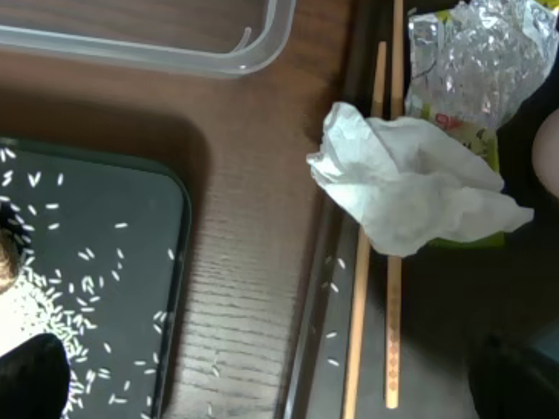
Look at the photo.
The width of the white napkin is 6.3 centimetres.
The physical length of the white napkin comes to roughly 9.8 centimetres.
